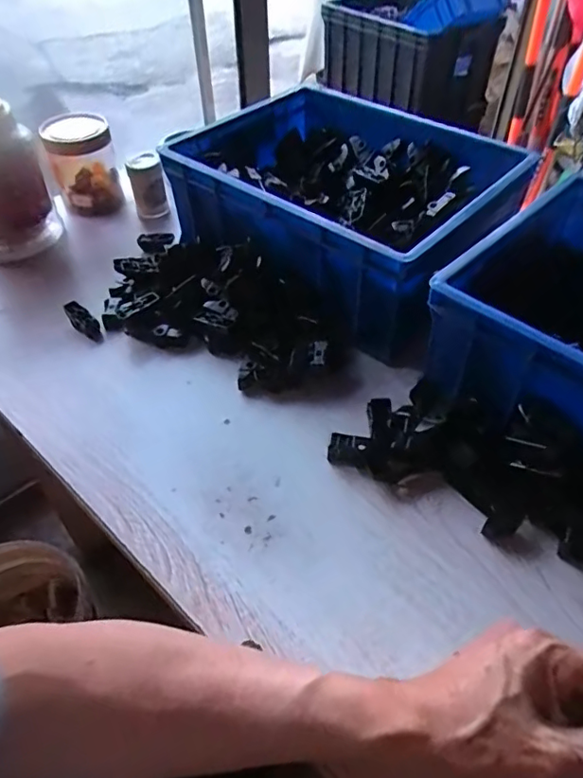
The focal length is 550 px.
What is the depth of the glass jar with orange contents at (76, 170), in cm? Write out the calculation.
Edge pixels: (70, 113), (91, 216)
Physical size ≈ 14.2 cm
Size in pixels = sqrt((91 - 70)^2 + (216 - 113)^2) = 105 px
Distance = focal length * physical size / size in pixels = 550 * 14.2 / 105 = 74.4 cm
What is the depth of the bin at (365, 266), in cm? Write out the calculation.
Edge pixels: (158, 151), (426, 320)
Physical size ≈ 37.5 cm
Size in pixels = sqrt((426 - 158)^2 + (320 - 151)^2) = 317 px
Distance = focal length * physical size / size in pixels = 550 * 37.5 / 317 = 65.1 cm
